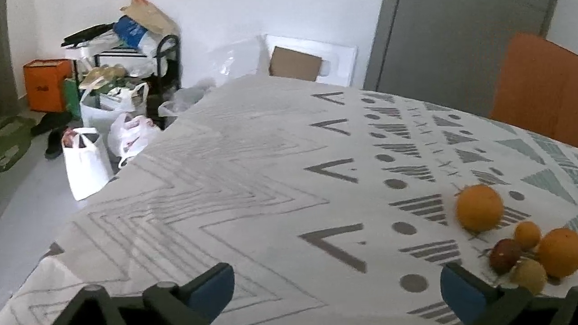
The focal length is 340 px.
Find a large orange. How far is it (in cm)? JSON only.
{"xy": [481, 206], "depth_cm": 23.4}
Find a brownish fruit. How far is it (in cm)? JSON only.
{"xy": [506, 253], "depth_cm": 20.6}
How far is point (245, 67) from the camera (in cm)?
137.9
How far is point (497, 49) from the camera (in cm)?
144.8
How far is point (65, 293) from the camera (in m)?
0.13
